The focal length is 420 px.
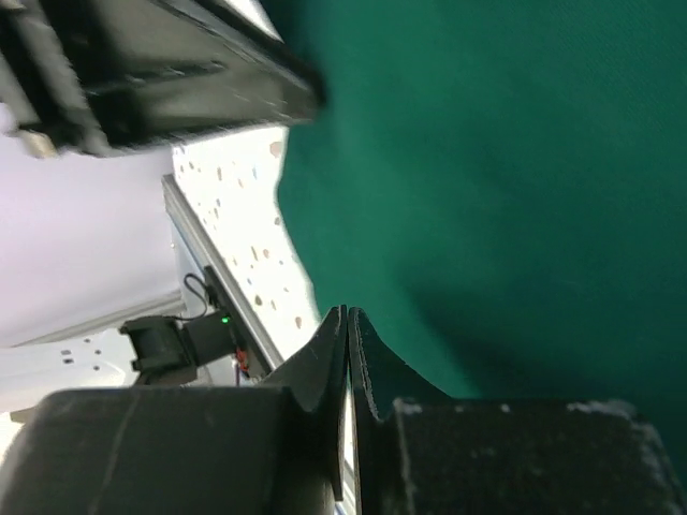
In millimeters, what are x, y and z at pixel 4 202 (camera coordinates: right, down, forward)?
(-481, -86, 577)

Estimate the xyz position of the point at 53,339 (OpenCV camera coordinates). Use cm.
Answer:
(-55.6, 14.0, 77.6)

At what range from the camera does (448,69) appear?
123mm

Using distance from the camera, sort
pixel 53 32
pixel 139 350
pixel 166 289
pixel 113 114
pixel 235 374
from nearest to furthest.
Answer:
pixel 53 32
pixel 113 114
pixel 139 350
pixel 235 374
pixel 166 289

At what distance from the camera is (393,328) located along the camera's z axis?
18.1cm

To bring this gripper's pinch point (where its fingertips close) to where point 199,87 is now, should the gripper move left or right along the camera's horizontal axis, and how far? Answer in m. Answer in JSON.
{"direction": "left", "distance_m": 0.055}

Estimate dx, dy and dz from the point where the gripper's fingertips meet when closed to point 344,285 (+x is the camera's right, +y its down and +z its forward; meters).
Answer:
(-0.003, -0.007, 0.058)

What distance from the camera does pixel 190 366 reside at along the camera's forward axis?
52.0 cm

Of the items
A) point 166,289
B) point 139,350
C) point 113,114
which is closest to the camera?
point 113,114

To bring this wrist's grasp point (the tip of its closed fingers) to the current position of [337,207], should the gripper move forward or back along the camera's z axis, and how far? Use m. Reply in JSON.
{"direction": "forward", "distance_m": 0.044}

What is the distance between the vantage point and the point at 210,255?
1.912 feet

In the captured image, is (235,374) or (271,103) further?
(235,374)

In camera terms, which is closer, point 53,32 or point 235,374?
point 53,32

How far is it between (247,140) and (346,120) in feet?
0.742

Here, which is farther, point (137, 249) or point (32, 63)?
point (137, 249)

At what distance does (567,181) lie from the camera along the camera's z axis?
10.5 cm

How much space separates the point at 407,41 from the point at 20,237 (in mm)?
713

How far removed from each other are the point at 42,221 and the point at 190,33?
2.081ft

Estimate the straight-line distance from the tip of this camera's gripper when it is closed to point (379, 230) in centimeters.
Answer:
4.0

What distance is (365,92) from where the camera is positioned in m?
0.152

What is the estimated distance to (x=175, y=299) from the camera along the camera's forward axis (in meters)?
0.875

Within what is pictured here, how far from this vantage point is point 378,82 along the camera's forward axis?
0.146 meters

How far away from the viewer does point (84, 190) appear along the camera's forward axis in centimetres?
63.1

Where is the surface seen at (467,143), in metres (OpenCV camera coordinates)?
(0.034, -0.036, 0.125)

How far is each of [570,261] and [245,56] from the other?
124mm

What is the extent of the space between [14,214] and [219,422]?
0.740 metres

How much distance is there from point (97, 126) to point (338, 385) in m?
0.138
